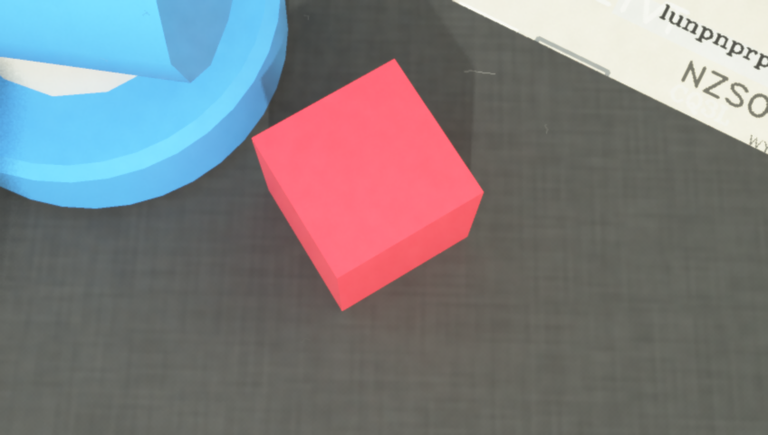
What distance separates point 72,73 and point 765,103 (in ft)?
0.75

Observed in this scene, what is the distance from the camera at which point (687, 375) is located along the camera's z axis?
1.007 feet

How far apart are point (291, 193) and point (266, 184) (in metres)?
0.05

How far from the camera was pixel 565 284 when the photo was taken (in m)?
0.32

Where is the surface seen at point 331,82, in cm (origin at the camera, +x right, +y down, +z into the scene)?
(-1.8, -4.7, 33.4)

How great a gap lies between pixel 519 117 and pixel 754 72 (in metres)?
0.09

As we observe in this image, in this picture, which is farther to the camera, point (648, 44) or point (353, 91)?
point (648, 44)

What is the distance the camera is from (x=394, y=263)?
29.0 cm

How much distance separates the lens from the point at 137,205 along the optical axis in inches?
12.61

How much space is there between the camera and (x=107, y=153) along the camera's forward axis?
288 millimetres

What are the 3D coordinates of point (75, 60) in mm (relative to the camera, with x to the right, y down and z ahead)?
(-78, -39, 242)

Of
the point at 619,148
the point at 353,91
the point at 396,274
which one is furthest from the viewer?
the point at 619,148

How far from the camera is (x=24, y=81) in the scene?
289 mm

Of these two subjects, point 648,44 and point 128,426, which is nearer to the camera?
point 128,426

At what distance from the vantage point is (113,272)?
314mm

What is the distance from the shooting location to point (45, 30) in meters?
0.22

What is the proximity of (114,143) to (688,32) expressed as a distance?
201 mm

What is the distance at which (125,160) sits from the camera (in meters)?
0.29

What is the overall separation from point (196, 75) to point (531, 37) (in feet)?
0.44

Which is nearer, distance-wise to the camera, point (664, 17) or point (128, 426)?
point (128, 426)

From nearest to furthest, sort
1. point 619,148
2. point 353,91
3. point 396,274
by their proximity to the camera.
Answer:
point 353,91 < point 396,274 < point 619,148

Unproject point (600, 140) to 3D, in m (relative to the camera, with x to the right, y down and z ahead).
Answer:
(0.074, -0.026, 0.329)
